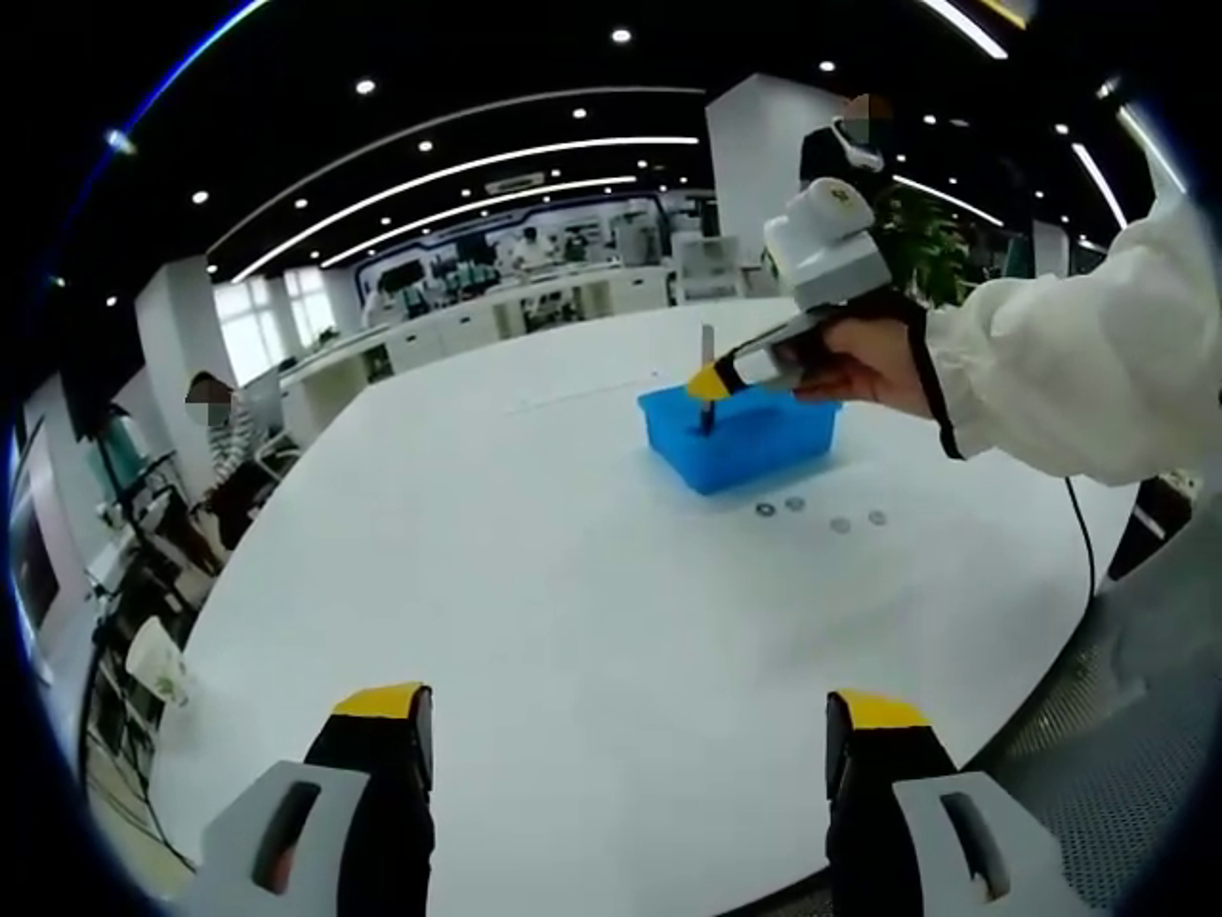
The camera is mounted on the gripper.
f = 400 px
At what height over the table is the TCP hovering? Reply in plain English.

The drop is 8.6 centimeters.

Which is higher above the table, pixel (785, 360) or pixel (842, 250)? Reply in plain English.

It's pixel (842, 250).

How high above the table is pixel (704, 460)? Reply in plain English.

It's 3.4 centimeters up.

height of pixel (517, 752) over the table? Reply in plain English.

It's 0.0 centimeters up.

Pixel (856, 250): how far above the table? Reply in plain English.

It's 19.6 centimeters up.

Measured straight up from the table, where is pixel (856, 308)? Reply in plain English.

Its height is 16.1 centimeters.

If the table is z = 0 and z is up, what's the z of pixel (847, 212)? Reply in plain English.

Its height is 21.9 centimeters.

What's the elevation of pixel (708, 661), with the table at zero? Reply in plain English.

Its height is 0.0 centimeters.

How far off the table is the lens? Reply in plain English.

The camera is at 20.0 centimeters.

